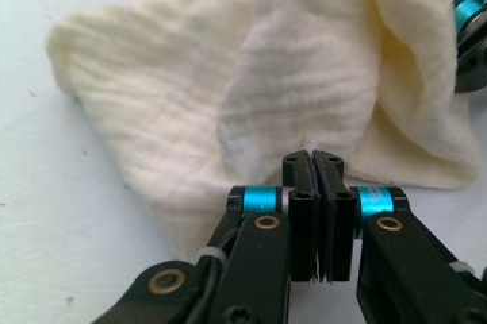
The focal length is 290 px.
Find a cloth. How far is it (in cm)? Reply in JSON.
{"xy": [191, 77], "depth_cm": 13.8}
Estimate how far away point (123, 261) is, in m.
0.12
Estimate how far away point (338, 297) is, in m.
0.11
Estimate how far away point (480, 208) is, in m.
0.12
